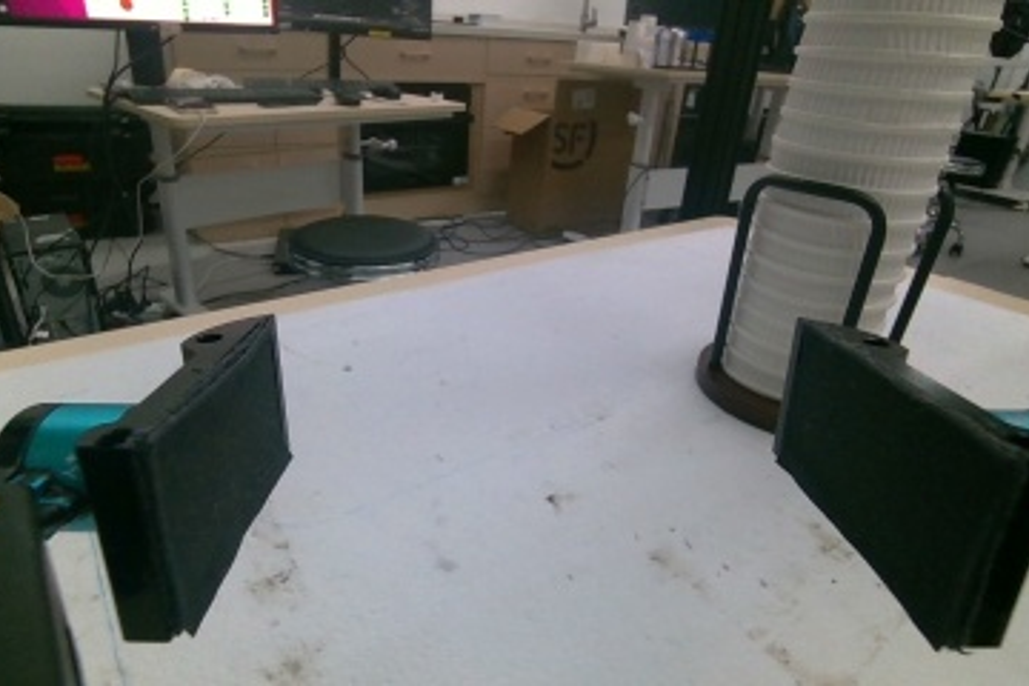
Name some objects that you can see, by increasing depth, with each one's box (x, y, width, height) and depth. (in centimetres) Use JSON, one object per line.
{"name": "white plastic cup stack", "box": [723, 0, 280, 400], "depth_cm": 26.8}
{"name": "black keyboard", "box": [117, 83, 203, 23], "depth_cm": 147.4}
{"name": "black keyboard", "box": [243, 77, 157, 23], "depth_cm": 169.0}
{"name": "white desk", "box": [117, 94, 349, 218], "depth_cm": 173.7}
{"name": "white desk", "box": [572, 63, 217, 169], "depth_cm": 228.3}
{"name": "cardboard box", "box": [497, 80, 140, 154], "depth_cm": 261.6}

